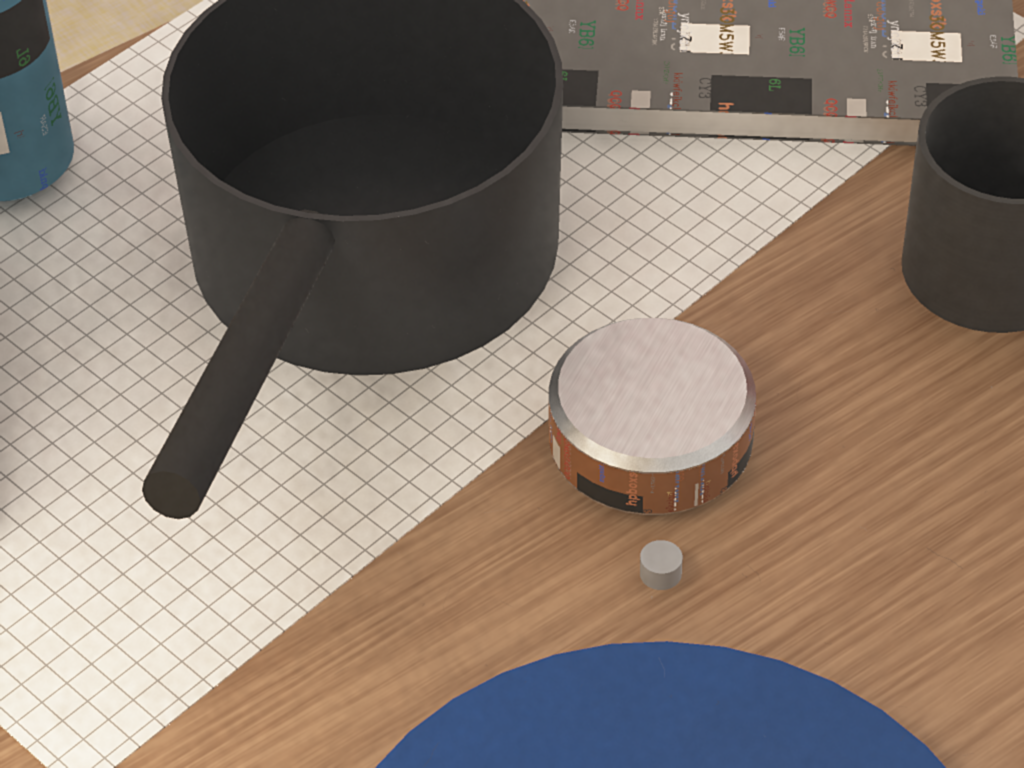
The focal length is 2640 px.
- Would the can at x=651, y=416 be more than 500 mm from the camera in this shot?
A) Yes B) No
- A)
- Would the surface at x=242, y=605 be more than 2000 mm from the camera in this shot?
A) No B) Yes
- A)
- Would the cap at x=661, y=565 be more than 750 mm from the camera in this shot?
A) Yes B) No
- A)
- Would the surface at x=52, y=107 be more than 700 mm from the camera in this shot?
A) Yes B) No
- A)
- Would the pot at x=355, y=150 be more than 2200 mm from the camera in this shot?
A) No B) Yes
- A)
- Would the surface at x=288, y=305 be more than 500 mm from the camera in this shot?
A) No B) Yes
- B)
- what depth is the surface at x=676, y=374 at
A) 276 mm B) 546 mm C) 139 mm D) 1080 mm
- D)
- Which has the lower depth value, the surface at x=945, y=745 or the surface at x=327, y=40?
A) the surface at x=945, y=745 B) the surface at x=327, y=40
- A)
